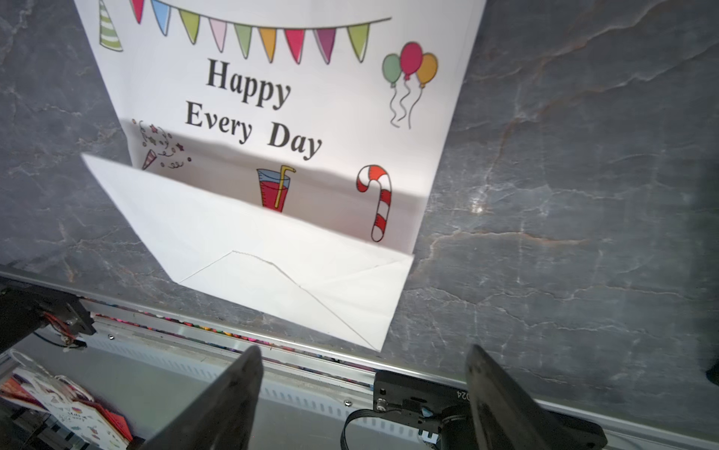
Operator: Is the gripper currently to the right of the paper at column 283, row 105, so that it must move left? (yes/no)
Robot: yes
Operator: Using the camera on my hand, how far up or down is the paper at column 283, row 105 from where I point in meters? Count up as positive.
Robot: 0.078
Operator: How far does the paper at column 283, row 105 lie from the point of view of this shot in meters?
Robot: 0.140
